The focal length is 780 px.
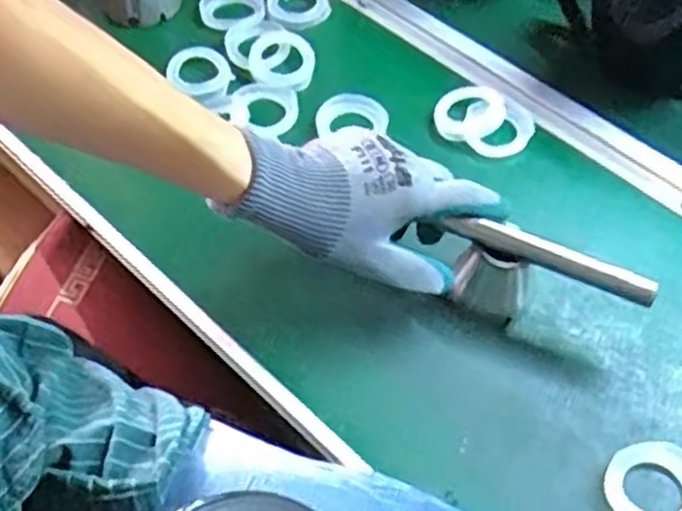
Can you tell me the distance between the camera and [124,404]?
44.2 cm

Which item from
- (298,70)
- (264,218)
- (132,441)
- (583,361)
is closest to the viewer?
(132,441)

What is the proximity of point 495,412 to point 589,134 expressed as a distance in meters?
0.275

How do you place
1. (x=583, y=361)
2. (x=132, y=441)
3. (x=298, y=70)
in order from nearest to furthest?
1. (x=132, y=441)
2. (x=583, y=361)
3. (x=298, y=70)

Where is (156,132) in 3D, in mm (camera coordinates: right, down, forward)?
(-98, -65, 420)

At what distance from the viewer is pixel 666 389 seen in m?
0.516

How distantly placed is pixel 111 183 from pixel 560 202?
381 millimetres

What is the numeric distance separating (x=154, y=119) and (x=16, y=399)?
0.159m

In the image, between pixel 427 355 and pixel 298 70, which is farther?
pixel 298 70

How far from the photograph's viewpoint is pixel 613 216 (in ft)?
1.992

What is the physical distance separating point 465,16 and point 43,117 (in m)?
0.521

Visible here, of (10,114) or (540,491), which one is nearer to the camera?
(10,114)

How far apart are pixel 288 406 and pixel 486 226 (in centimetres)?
17.8

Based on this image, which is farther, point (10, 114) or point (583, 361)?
point (583, 361)

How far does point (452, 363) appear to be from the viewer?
0.537 m

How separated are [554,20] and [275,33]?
0.891 ft

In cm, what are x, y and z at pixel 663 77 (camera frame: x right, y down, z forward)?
(30.3, -16.7, 72.3)

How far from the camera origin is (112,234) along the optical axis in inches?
23.17

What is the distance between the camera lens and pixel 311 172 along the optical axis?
1.533 ft

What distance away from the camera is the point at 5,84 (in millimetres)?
406

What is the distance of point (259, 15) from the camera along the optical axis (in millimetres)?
737

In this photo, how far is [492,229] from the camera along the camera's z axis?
0.515m

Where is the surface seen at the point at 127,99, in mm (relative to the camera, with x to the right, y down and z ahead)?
(-111, -81, 415)
